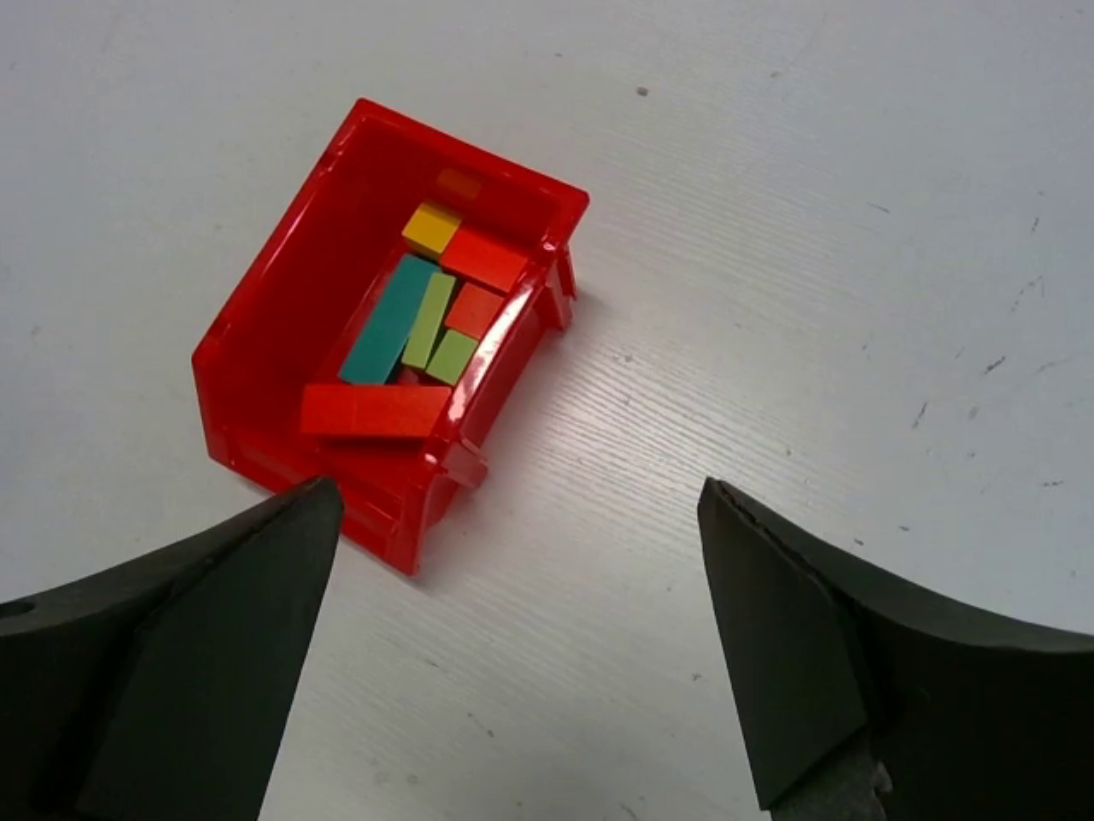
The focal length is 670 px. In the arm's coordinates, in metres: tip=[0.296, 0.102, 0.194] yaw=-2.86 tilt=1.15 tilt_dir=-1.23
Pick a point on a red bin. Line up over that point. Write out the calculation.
Red bin: at (282, 283)
Going straight down, the gripper lands at: (576, 550)
Gap right in the image ≈ -0.128 m
Gap up in the image ≈ 0.113 m
Image right, in the arm's axes = (cos(yaw), sin(yaw)) = (cos(-2.86), sin(-2.86)) = (-0.961, -0.278)
Image up, in the arm's axes = (-sin(yaw), cos(yaw)) = (0.278, -0.961)
Move = gap right × image right + gap up × image up = -0.128 × (-0.961, -0.278) + 0.113 × (0.278, -0.961) = (0.154, -0.073) m
Goal = tip + move = (0.296, 0.102) + (0.154, -0.073) = (0.450, 0.029) m
Length of the move = √(0.154² + (-0.073)²) = 0.170 m
Lined up before the move (within 0.02 m)? 0.170 ≥ 0.02, so no
